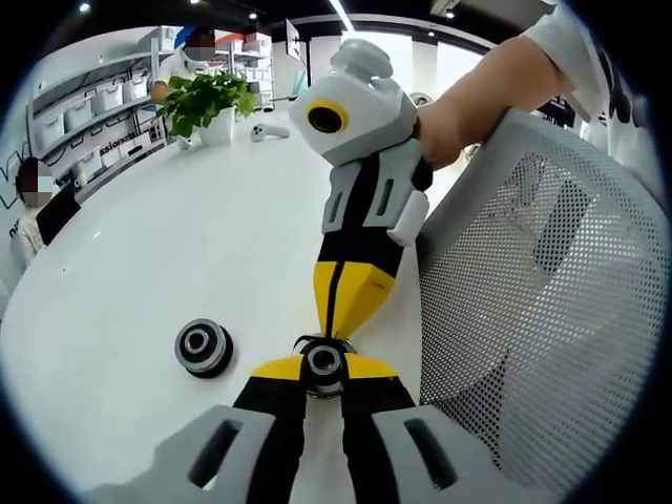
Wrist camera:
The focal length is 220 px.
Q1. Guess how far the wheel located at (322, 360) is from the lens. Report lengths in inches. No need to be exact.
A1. 5

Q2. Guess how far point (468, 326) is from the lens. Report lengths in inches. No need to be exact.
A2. 6

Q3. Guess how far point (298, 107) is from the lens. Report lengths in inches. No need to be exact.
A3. 5

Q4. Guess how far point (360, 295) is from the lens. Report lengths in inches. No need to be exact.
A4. 5

